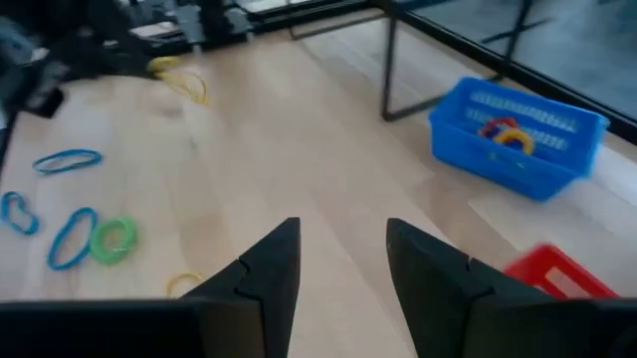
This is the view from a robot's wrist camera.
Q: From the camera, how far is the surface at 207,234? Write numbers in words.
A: thirty-three centimetres
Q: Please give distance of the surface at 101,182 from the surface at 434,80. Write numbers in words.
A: forty-nine centimetres
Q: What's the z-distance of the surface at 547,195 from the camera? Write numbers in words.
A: thirty-two centimetres
